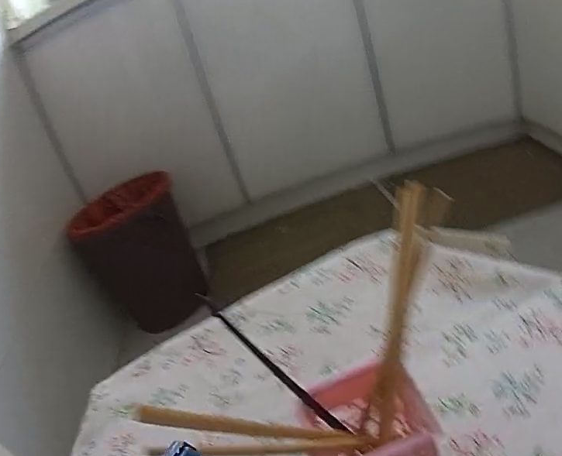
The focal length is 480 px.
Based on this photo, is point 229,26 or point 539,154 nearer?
point 229,26

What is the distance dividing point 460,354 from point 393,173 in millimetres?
960

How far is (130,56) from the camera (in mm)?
1047

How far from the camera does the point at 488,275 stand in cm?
46.3

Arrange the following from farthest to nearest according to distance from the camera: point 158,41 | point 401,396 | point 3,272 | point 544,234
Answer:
point 158,41 > point 544,234 > point 3,272 > point 401,396

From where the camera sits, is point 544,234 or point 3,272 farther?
point 544,234

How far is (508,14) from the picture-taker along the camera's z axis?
3.611ft

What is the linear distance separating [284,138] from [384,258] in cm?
72.1

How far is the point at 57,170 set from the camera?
3.563 feet

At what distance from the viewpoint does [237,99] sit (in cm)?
113.8

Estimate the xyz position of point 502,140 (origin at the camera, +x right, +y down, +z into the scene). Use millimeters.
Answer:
(636, -280, 1296)

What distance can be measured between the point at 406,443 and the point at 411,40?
3.594 feet

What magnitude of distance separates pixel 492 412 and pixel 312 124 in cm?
96.0

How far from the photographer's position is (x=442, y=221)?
3.478 ft

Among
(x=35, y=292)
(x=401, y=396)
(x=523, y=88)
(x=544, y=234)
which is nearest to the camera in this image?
(x=401, y=396)

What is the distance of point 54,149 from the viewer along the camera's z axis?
109.6cm

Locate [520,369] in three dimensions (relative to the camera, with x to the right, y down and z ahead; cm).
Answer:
(20.3, 11.9, 35.9)

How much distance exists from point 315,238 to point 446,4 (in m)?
0.688

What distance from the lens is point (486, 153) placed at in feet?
4.172

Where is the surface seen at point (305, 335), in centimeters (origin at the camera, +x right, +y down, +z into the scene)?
(2.4, 11.0, 48.5)

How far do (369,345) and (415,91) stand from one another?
36.20 inches

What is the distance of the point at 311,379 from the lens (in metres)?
0.437
